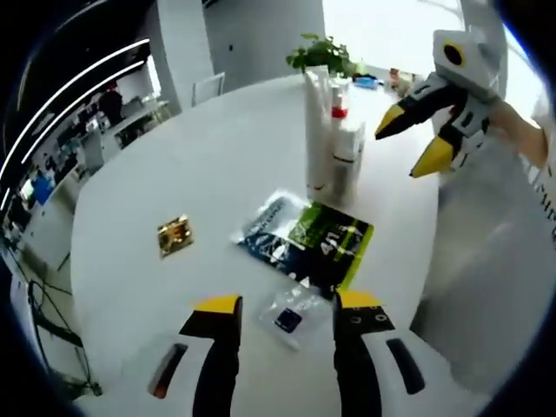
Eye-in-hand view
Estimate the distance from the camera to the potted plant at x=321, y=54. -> 0.680 metres.
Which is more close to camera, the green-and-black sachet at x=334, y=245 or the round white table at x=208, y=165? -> The green-and-black sachet.
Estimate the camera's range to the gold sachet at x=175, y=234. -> 0.259 metres.
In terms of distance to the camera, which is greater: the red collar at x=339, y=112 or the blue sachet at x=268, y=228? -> The blue sachet.
